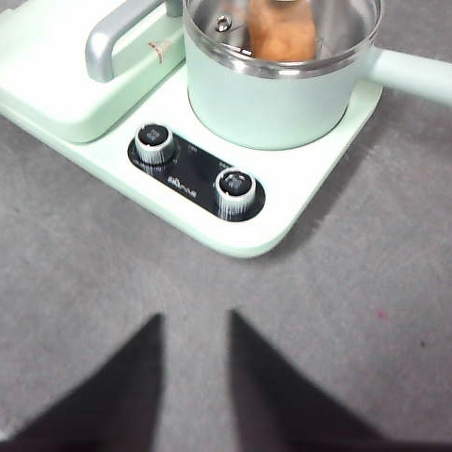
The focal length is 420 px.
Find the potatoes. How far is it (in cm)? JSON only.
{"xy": [282, 33], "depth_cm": 33.5}
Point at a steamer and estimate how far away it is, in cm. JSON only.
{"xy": [271, 99], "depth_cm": 32.5}
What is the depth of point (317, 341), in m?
0.35
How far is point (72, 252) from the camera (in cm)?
39.2
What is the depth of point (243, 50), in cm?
38.1
